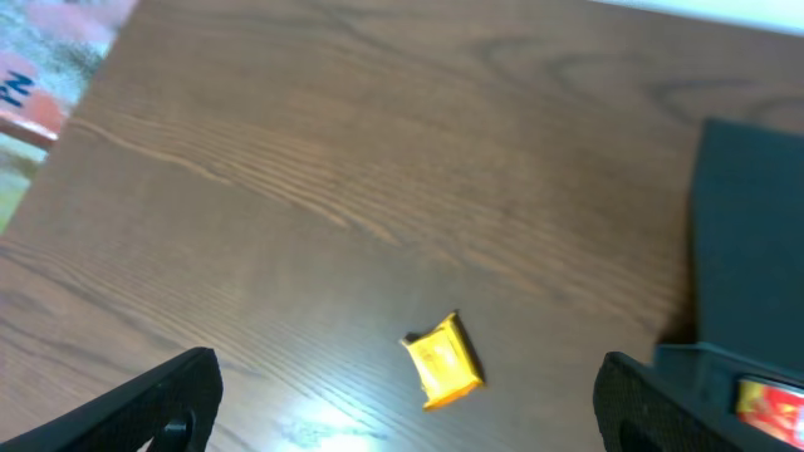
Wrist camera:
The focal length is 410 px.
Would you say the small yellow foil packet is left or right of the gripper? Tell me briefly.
Looks like right.

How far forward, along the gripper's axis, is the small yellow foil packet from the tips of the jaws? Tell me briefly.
Around 21.9 cm forward.

